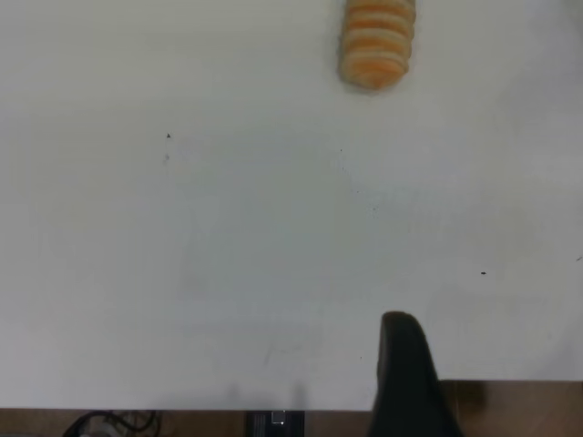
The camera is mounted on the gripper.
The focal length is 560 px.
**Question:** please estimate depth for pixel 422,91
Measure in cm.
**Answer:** ~53.1 cm

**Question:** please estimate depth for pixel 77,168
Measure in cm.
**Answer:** ~48.8 cm

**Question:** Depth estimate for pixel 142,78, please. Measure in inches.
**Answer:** ~20.3 in

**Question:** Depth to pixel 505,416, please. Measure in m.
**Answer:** ~1.287 m

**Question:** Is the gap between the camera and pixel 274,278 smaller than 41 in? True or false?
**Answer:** true

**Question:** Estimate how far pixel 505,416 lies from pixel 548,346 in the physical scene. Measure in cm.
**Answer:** ~91.7 cm

